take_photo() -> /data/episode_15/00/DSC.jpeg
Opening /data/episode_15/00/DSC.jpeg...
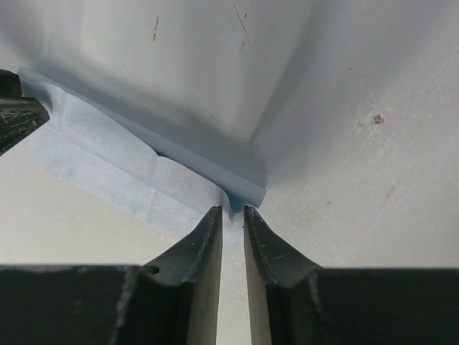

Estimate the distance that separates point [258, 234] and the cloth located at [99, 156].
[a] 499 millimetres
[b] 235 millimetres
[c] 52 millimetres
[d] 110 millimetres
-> [d] 110 millimetres
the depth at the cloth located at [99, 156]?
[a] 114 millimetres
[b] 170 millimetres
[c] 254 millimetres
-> [b] 170 millimetres
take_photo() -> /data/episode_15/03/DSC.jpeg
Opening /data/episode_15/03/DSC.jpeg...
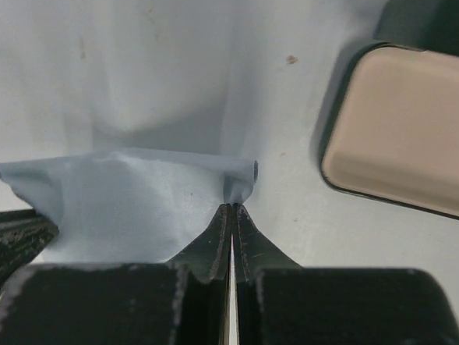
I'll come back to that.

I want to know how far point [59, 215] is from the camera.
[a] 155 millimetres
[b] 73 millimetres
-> [a] 155 millimetres
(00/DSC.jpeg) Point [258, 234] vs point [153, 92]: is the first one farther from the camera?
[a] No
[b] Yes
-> [a] No
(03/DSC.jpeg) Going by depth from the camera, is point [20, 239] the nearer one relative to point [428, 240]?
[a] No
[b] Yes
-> [b] Yes
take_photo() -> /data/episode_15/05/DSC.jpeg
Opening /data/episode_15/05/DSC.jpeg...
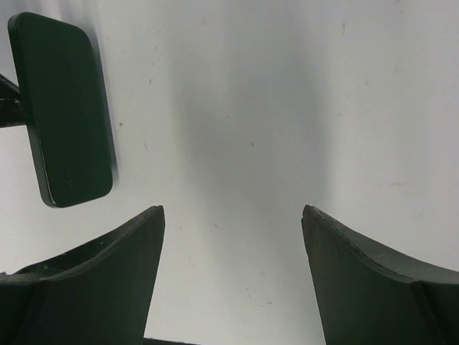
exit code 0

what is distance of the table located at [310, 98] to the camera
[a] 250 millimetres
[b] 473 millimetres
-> [a] 250 millimetres
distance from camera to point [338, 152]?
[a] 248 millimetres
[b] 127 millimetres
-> [a] 248 millimetres
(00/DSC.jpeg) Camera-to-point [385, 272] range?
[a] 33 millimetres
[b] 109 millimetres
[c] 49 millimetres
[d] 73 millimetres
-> [a] 33 millimetres
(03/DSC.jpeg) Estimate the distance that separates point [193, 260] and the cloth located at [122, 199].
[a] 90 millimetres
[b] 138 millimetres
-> [a] 90 millimetres
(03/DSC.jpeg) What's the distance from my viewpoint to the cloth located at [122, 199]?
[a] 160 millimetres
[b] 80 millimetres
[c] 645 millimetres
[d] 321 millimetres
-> [a] 160 millimetres
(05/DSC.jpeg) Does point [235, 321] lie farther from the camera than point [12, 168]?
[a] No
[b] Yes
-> [a] No
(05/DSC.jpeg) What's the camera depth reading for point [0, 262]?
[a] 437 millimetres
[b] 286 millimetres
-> [a] 437 millimetres
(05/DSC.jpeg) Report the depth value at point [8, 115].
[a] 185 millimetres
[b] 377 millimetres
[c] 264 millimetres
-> [c] 264 millimetres
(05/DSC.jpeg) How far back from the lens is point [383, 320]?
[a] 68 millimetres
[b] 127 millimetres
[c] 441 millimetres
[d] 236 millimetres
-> [a] 68 millimetres
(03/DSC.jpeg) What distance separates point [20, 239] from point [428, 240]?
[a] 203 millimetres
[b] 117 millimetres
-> [a] 203 millimetres
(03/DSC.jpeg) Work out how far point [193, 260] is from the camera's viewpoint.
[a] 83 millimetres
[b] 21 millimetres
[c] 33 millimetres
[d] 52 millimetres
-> [a] 83 millimetres
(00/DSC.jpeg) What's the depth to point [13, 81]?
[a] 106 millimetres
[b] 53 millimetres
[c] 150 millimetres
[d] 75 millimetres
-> [c] 150 millimetres
